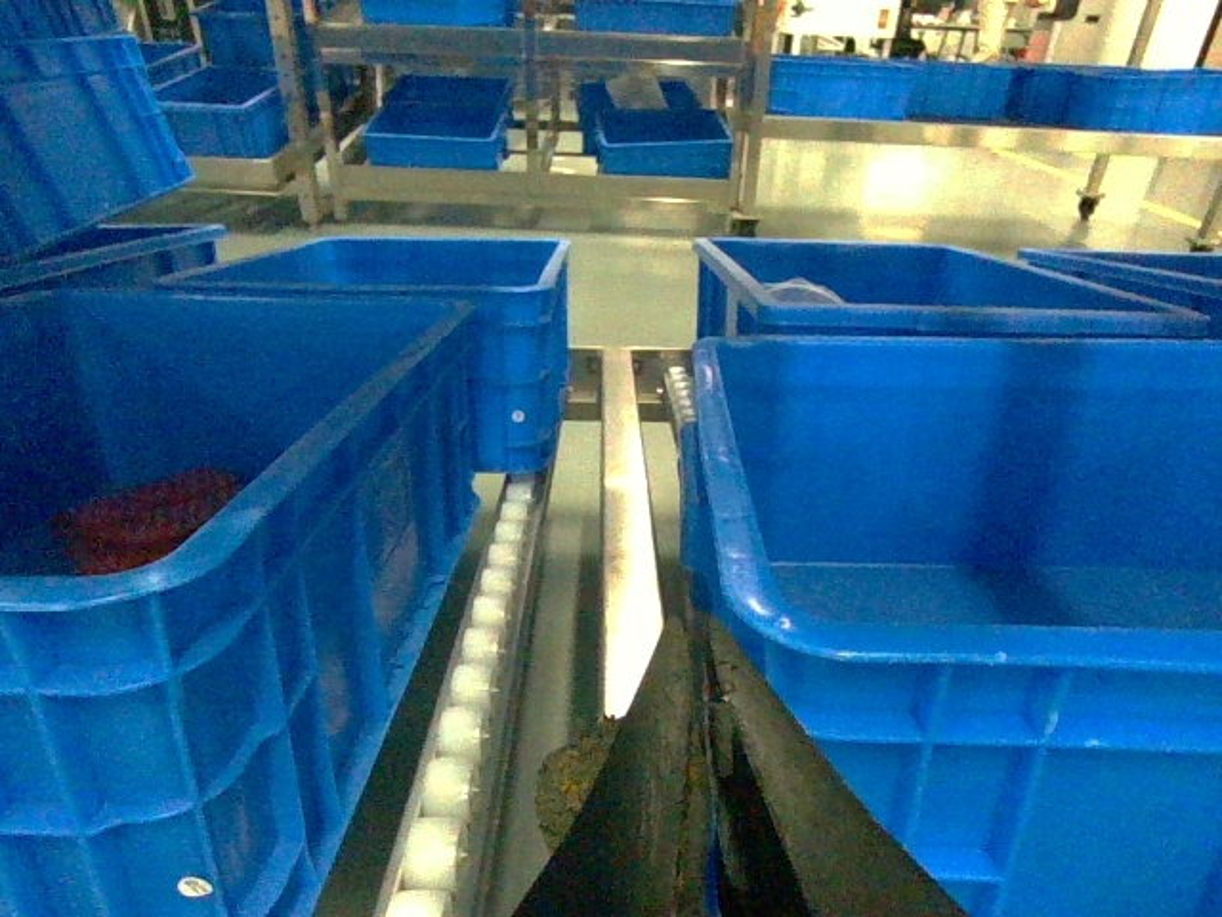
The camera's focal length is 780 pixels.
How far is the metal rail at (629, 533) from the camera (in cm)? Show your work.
Real size ~ 3.7 cm
Endpoints: (602, 533), (652, 533)
Apparent size = 652 - 602 = 50 px
Distance from the camera = focal length * real size / apparent size = 780 * 3.7 / 50 = 57.7 cm
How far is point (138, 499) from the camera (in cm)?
54.9
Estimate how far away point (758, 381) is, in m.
0.487
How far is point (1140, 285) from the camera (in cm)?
79.7
